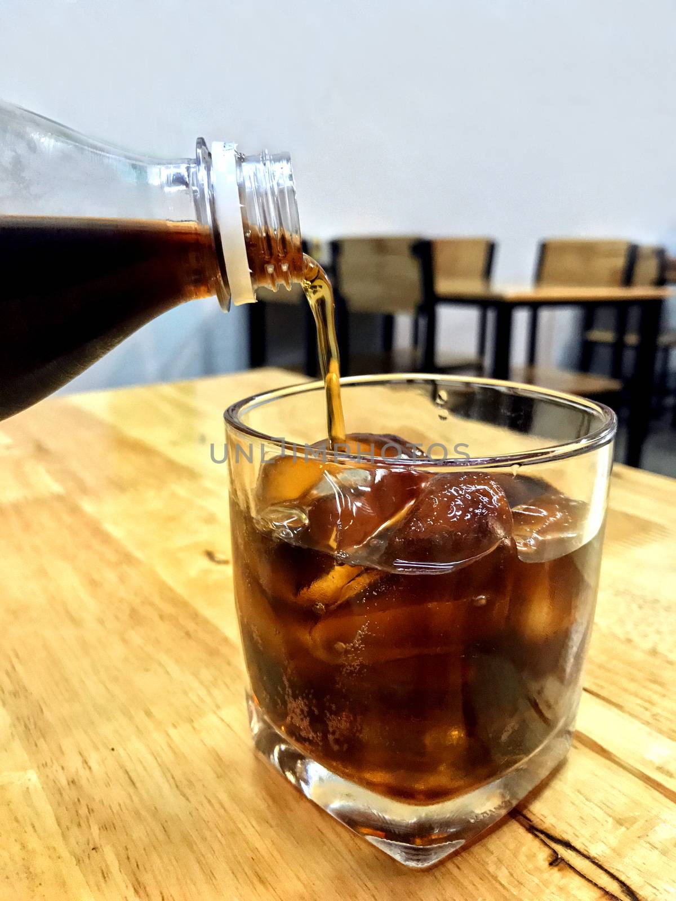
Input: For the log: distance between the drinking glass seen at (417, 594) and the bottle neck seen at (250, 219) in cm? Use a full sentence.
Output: Measured point to point, the drinking glass seen at (417, 594) and the bottle neck seen at (250, 219) are 8.7 cm apart.
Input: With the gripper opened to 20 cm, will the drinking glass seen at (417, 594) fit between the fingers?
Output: Yes.
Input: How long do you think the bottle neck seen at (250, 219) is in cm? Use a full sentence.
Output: The span of the bottle neck seen at (250, 219) along its longest direction is 3.0 cm.
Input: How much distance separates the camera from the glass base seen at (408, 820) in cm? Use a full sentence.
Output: The distance from the camera to the glass base seen at (408, 820) is 18.4 cm.
